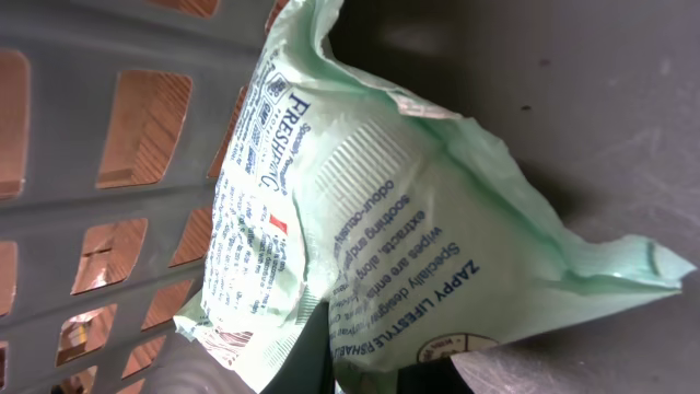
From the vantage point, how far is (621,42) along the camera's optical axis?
6.5 cm

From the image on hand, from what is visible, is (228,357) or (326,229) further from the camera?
(228,357)

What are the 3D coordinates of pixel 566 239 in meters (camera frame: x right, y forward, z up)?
(0.041, 0.068, -0.008)

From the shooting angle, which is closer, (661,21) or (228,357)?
(661,21)

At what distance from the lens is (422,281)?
66 mm

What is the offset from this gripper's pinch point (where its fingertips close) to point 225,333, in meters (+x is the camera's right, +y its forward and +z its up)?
(-0.034, 0.004, -0.004)

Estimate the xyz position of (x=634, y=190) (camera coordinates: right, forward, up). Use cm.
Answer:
(5.6, 6.9, 0.1)

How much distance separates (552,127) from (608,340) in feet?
0.162

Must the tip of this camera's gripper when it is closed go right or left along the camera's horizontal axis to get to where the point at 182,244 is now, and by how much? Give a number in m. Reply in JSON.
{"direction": "left", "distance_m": 0.047}

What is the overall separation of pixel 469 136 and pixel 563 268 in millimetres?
31

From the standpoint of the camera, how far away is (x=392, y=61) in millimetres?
90

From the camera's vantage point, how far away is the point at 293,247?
0.264 feet

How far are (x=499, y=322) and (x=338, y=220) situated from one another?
3.6 cm

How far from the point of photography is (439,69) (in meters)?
0.084

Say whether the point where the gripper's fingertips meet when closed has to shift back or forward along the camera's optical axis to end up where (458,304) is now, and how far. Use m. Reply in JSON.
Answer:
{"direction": "back", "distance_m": 0.029}

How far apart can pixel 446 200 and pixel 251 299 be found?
56 mm

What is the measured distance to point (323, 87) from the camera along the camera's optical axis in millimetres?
73

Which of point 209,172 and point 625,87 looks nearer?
point 625,87

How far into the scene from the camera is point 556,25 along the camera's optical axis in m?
0.069

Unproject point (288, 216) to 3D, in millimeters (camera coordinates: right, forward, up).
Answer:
(-14, 79, -4)

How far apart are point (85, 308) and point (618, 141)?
0.423 feet

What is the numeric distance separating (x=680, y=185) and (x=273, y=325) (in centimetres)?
9.1

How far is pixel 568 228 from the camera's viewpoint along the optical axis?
7.7cm

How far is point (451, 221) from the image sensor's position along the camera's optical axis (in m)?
0.065

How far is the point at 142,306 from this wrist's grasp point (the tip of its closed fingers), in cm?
6.5
